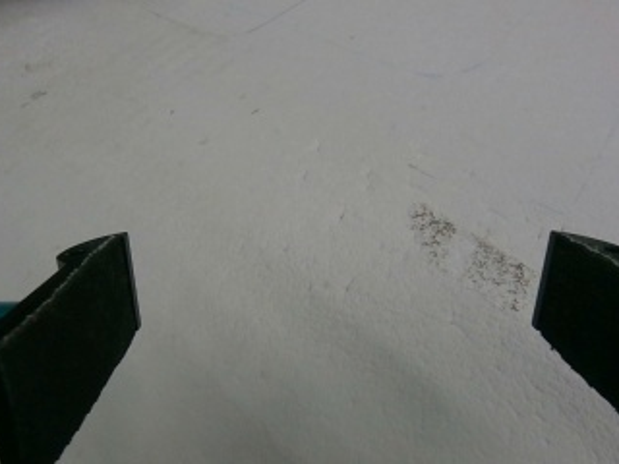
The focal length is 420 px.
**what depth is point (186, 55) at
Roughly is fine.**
25 cm

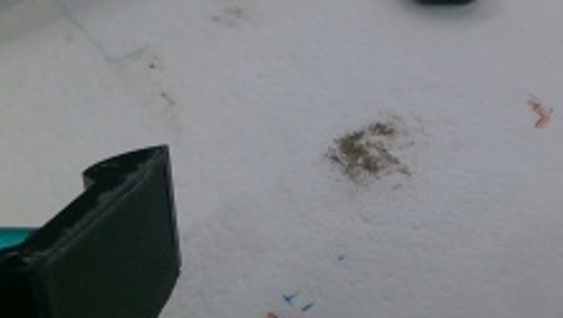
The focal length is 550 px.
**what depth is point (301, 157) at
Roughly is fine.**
16 cm

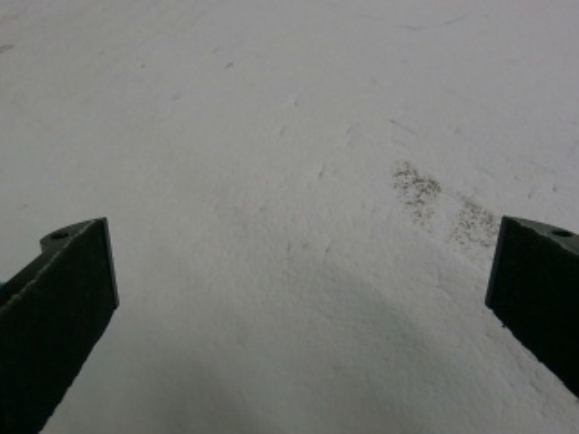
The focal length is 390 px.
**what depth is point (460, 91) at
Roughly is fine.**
18 cm

